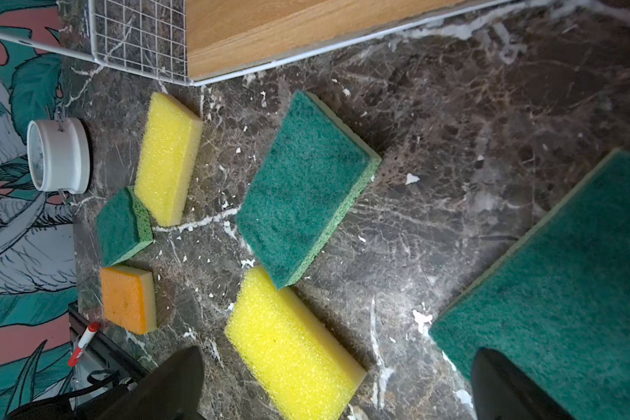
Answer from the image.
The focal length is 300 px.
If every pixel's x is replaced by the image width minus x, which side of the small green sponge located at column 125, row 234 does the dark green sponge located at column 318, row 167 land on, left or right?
left
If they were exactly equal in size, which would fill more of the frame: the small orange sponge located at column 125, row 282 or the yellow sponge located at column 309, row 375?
the yellow sponge
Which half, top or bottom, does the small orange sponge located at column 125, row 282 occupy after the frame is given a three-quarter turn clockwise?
bottom
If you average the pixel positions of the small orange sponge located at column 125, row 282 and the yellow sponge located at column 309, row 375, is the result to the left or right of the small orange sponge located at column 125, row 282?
right
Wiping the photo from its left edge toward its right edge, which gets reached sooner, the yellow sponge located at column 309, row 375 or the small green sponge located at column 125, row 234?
the small green sponge
